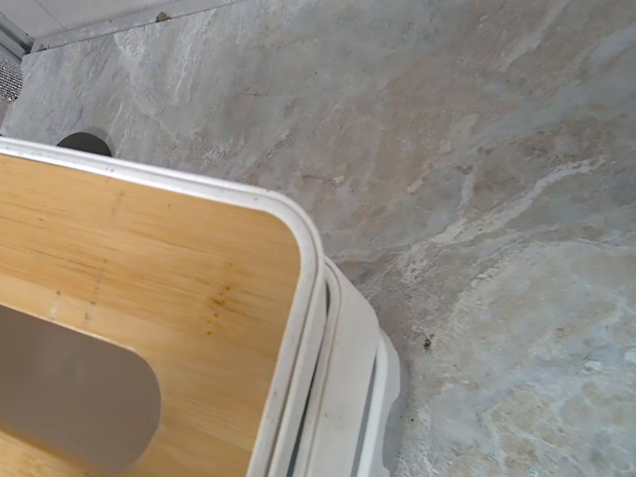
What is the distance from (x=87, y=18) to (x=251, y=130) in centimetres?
33.4

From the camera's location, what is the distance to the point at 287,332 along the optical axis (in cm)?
11.0

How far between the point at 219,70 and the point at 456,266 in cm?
28.4

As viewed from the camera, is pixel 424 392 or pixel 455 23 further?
pixel 455 23

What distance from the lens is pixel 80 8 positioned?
54.2 cm

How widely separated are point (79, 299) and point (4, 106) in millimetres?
652

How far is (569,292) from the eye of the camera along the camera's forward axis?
28.8 centimetres

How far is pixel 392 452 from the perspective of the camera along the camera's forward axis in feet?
0.805

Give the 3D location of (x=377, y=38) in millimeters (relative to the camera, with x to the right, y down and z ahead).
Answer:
(40, -145, 390)

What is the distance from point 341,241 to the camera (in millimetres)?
343

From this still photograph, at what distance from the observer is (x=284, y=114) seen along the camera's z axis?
0.399 m

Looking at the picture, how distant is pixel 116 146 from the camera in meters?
0.470

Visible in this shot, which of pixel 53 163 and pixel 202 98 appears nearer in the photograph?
pixel 53 163

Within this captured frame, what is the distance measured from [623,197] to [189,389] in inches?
10.86

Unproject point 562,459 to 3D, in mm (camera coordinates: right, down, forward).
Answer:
(124, 110, 262)

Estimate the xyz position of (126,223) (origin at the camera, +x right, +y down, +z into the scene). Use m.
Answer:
(-0.057, -0.004, 0.124)

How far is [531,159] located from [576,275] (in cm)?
7.2

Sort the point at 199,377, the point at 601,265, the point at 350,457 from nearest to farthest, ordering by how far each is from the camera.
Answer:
the point at 199,377 < the point at 350,457 < the point at 601,265

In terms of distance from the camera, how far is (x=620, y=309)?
27.8 cm

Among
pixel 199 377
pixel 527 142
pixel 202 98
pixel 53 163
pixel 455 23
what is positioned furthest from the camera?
pixel 202 98

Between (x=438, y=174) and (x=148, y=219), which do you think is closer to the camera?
(x=148, y=219)

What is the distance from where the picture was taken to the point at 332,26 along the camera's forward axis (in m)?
0.410
